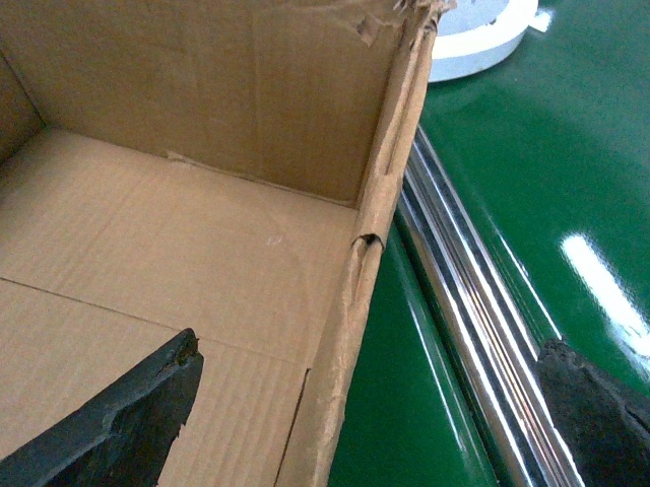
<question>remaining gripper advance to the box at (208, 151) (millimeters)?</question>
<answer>The box at (208, 151) is 261 mm ahead.</answer>
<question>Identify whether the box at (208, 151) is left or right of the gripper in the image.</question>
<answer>That's left.</answer>
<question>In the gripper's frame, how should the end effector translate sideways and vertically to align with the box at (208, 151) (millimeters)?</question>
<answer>Shift 117 mm to the left and 29 mm down.</answer>
